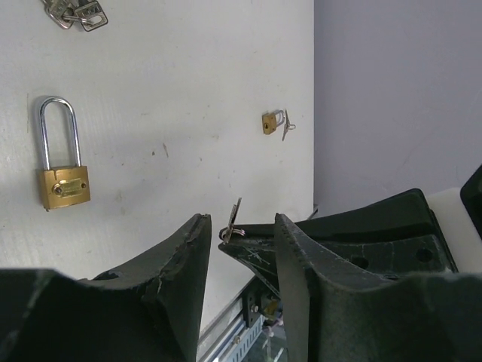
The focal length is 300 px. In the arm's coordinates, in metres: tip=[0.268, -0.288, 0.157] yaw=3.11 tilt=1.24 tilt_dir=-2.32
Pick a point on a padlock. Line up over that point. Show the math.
Padlock: at (64, 185)
Going straight down, the gripper lands at: (85, 201)
Gap right in the image ≈ -0.015 m
Gap up in the image ≈ 0.013 m
Image right, in the arm's axes = (cos(yaw), sin(yaw)) = (cos(3.11), sin(3.11)) = (-1.000, 0.032)
Image up, in the arm's axes = (-sin(yaw), cos(yaw)) = (-0.032, -1.000)
Move = gap right * image right + gap up * image up = -0.015 * (-1.000, 0.032) + 0.013 * (-0.032, -1.000) = (0.015, -0.013) m
New position = tip + move = (0.268, -0.288) + (0.015, -0.013) = (0.283, -0.301) m
Distance to move = sqrt(0.015^2 + (-0.013)^2) = 0.01985 m
Lined up already (within 0.02 m)? 0.01985 < 0.02, so yes
